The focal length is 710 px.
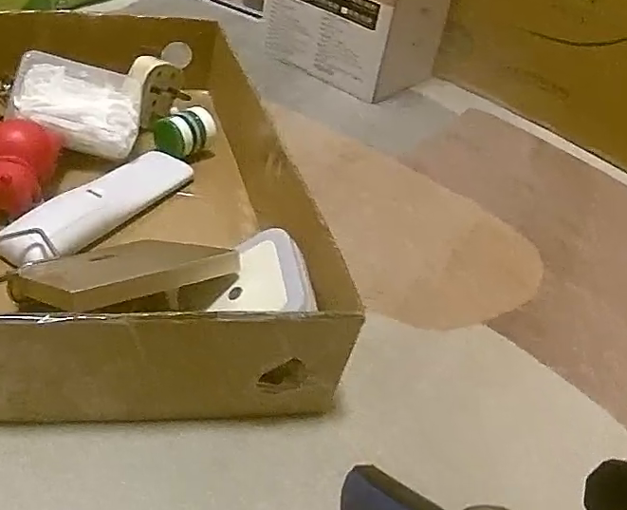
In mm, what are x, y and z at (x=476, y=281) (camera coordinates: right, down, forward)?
(107, 16, 454)

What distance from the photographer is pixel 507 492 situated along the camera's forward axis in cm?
32.8

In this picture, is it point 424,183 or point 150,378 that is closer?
point 150,378

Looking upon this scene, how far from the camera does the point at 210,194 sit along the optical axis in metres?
0.452

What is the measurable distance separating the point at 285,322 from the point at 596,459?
0.204 m

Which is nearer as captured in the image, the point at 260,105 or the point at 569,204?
the point at 260,105

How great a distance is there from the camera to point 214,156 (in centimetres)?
48.8

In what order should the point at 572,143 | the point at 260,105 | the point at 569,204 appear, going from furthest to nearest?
the point at 572,143 > the point at 569,204 > the point at 260,105

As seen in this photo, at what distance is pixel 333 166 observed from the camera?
52.1cm

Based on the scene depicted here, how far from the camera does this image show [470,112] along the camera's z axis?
2.173 ft

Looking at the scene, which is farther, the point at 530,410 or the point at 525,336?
the point at 525,336

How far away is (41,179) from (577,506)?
0.350 metres

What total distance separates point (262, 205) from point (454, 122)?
277 mm

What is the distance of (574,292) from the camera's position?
47.6 cm

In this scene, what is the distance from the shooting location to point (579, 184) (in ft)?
1.991

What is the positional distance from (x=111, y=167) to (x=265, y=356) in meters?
0.219

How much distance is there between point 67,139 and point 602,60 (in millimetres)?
491

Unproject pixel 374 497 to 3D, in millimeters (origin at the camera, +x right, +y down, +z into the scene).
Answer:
(13, 44, 127)

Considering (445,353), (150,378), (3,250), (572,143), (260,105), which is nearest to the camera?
(150,378)

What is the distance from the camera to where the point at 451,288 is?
441mm

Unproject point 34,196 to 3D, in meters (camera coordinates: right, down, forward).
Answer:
(-0.157, -0.035, 0.381)

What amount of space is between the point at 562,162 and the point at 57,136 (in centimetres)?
44.8

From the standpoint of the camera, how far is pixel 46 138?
1.308 ft
